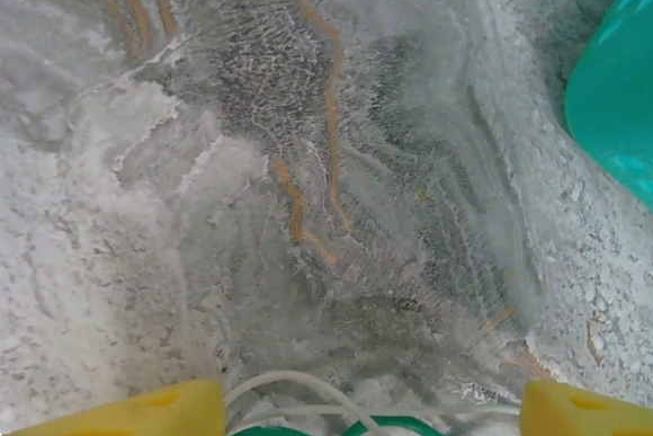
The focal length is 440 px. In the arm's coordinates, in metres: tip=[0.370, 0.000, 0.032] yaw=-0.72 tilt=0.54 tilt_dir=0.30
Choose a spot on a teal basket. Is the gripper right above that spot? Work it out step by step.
Teal basket: pixel (644, 86)
Going straight down, the gripper lands at: (352, 382)
Gap right in the picture ≈ 0.051 m
Gap up in the picture ≈ 0.065 m
Picture right, in the arm's axes = (cos(yaw), sin(yaw)) = (cos(-0.72), sin(-0.72)) = (0.752, -0.659)
Picture up, in the arm's axes = (-sin(yaw), cos(yaw)) = (0.659, 0.752)
Move = gap right · picture right + gap up · picture up = 0.051 · (0.752, -0.659) + 0.065 · (0.659, 0.752) = (0.081, 0.015) m
Target = tip + move = (0.370, 0.000) + (0.081, 0.015) = (0.451, 0.015) m
Length of the move = √(0.081² + 0.015²) = 0.082 m
Lined up (within 0.02 m)? 0.082 ≥ 0.02, so no
